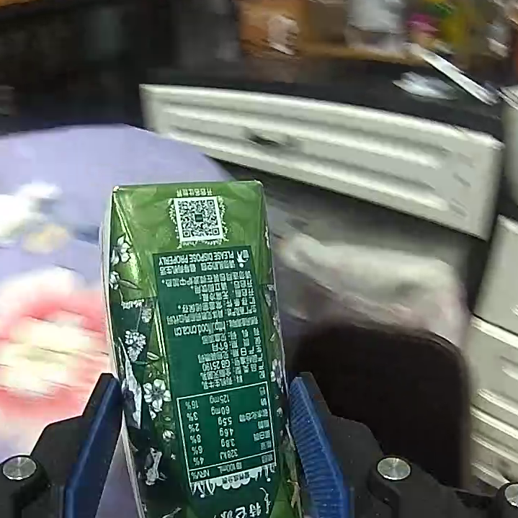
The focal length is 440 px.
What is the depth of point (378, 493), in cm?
7.0
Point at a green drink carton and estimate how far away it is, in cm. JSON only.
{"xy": [202, 354], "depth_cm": 10.9}
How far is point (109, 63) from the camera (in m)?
1.598
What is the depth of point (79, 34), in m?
1.795
